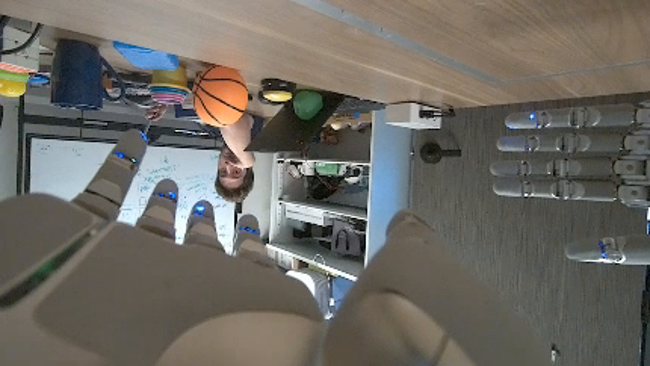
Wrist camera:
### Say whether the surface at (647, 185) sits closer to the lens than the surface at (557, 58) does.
Yes

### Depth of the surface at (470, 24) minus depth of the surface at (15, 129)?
Approx. -40.2 inches

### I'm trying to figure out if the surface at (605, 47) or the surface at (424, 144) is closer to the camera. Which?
The surface at (605, 47)

